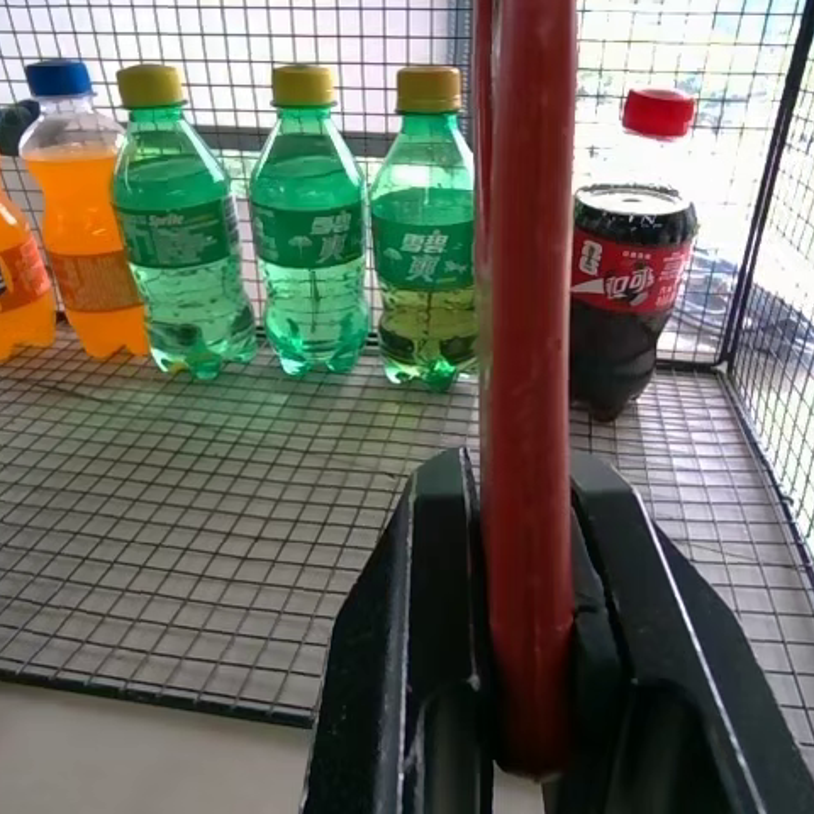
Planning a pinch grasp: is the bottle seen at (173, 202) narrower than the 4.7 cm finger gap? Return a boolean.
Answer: false
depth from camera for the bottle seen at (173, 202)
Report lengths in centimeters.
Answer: 34 cm
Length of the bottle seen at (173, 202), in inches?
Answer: 6 in
